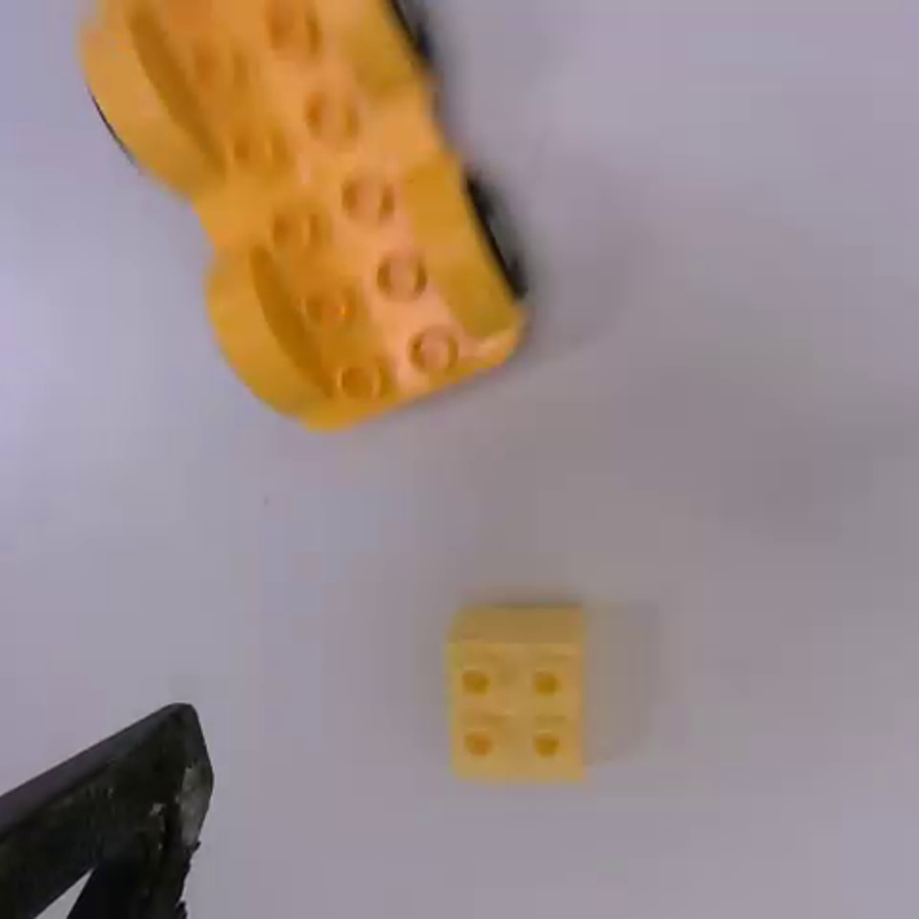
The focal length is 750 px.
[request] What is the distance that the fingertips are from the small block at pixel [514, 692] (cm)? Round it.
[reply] about 8 cm
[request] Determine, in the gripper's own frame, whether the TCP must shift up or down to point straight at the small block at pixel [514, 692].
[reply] down
